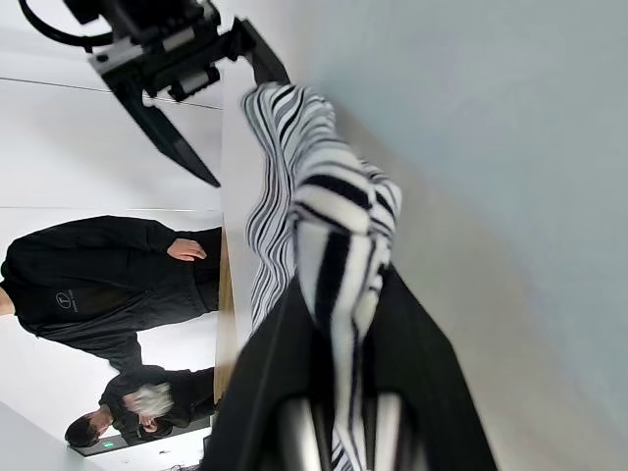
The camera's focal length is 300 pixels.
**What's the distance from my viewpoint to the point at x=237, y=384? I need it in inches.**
2.3 inches.

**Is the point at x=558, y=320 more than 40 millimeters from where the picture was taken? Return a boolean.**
True

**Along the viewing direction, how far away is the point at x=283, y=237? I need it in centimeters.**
16.9 centimeters.

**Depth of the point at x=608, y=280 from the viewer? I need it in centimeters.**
7.8 centimeters.

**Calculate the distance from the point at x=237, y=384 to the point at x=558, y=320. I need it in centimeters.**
9.1 centimeters.

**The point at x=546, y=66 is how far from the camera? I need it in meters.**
0.086 meters.

